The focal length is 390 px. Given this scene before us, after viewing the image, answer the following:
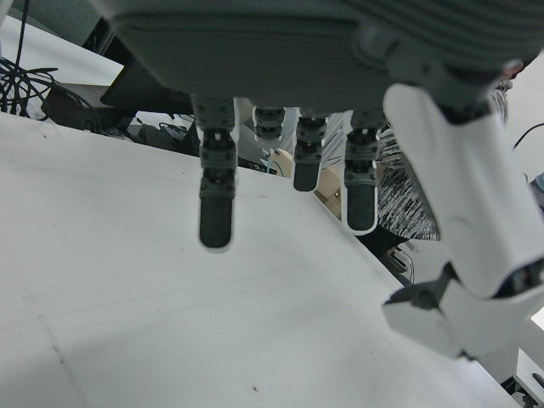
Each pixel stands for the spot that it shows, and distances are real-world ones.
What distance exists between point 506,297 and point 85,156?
68.9 cm

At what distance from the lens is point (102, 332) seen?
0.419 metres

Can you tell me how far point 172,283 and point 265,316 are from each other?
0.577 feet

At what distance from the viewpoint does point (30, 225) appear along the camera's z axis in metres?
0.466

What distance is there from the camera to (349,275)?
3.575ft

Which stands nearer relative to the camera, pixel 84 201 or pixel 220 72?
pixel 220 72

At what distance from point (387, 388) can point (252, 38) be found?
788mm

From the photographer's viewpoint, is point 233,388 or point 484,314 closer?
point 484,314

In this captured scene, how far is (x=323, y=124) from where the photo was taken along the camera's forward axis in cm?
20.8

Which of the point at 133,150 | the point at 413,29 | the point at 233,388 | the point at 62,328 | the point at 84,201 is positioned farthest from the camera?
the point at 133,150

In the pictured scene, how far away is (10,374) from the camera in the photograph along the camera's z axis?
32.6 centimetres

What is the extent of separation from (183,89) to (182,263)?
541mm

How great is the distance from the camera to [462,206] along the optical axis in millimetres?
80

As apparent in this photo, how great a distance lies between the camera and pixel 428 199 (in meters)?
0.087

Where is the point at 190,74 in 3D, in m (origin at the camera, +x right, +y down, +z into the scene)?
(-0.019, -0.030, 0.092)

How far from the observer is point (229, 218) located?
0.179 m

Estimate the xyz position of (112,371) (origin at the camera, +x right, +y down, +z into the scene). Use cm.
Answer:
(-16.0, 16.9, 39.2)

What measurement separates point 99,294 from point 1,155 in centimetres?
24.4

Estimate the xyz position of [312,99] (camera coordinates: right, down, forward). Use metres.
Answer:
(0.010, -0.026, 0.098)

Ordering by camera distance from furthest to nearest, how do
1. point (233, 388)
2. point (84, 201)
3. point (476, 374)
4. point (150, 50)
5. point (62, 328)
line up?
point (476, 374) → point (84, 201) → point (233, 388) → point (62, 328) → point (150, 50)

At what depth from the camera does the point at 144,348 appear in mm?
439

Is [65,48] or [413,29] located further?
[65,48]

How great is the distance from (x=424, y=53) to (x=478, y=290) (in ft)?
0.167
